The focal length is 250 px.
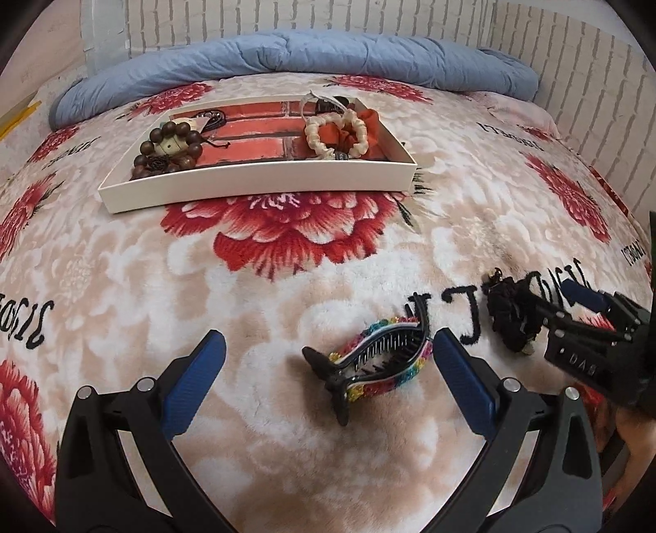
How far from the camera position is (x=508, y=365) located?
5.39 inches

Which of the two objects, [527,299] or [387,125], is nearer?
[527,299]

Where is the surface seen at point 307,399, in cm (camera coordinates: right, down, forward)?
(-1.1, 7.5, 12.4)

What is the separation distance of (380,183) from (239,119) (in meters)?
0.268

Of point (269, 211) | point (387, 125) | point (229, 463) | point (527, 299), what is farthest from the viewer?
point (387, 125)

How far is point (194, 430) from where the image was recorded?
0.336 ft

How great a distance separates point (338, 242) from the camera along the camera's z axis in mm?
201

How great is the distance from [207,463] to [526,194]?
0.462 m

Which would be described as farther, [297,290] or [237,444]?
[297,290]

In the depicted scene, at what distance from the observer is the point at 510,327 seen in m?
0.143

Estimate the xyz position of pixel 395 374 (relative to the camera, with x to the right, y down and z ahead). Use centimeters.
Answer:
(3.5, 5.9, 12.0)

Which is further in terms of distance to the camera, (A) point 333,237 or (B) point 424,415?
(A) point 333,237

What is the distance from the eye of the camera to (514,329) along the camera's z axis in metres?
0.141

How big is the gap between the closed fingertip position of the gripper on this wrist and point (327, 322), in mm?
26

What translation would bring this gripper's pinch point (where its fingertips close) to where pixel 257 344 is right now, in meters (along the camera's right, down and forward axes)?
(-0.042, 0.015, 0.011)

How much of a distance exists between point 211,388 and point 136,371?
0.192 feet

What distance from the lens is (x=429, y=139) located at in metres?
0.340

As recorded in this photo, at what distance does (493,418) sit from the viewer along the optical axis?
0.054m

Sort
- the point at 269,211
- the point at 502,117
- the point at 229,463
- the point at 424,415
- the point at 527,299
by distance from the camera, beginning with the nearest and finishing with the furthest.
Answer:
the point at 229,463
the point at 424,415
the point at 527,299
the point at 269,211
the point at 502,117

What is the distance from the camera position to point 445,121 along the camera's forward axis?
41.9 centimetres

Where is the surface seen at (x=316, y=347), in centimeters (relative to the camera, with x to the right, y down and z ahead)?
(-0.7, 5.1, 14.4)

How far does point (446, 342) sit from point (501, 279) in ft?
0.425

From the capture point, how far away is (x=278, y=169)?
0.206 metres

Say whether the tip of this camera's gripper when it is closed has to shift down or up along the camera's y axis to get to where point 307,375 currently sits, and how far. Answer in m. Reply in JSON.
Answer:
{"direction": "down", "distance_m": 0.030}

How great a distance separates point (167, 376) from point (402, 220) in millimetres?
216

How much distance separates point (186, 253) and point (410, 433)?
199mm

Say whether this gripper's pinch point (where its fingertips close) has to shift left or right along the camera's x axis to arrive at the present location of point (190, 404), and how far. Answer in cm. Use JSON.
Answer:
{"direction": "left", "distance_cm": 4.9}
